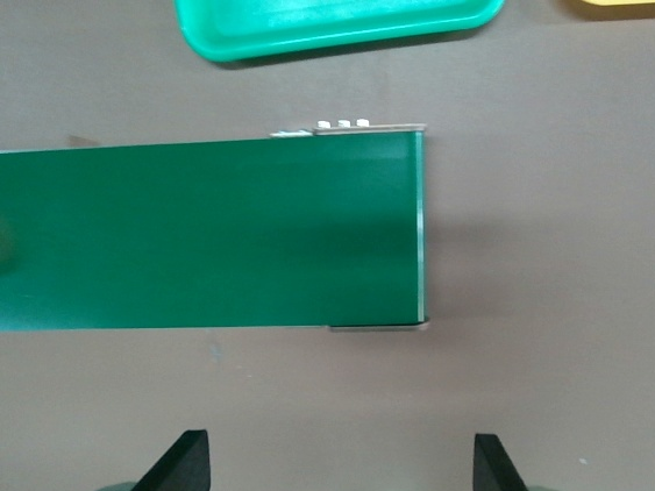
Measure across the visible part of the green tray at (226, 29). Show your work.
Real span ≈ 21.0 cm
Edge pixels: (182, 30), (451, 30)
Span in pixels = 451 - 182 = 269 px
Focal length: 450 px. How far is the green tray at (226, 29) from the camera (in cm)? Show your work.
Distance = focal length * real span / span in pixels = 450 * 21.0 / 269 = 35.1 cm
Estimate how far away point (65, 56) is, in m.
0.38
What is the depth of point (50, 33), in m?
0.38
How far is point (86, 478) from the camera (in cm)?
52.8
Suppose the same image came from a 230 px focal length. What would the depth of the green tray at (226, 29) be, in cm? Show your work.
Distance = focal length * real span / span in pixels = 230 * 21.0 / 269 = 18.0 cm
